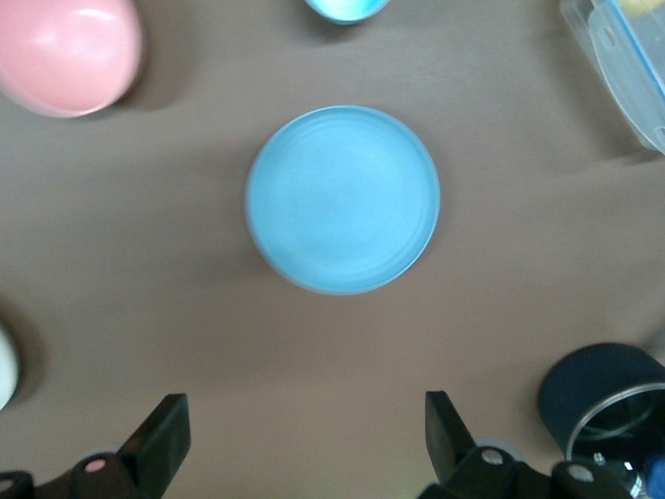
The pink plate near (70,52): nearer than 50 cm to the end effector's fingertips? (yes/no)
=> Yes
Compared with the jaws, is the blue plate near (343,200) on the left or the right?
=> Right
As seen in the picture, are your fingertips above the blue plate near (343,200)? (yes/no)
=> No
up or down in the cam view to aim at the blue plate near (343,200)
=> Up
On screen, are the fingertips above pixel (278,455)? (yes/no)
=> Yes
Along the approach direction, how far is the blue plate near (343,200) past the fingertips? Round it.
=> Approximately 29 cm
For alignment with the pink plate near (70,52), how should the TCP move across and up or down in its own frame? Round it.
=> Left by 25 cm, up by 23 cm
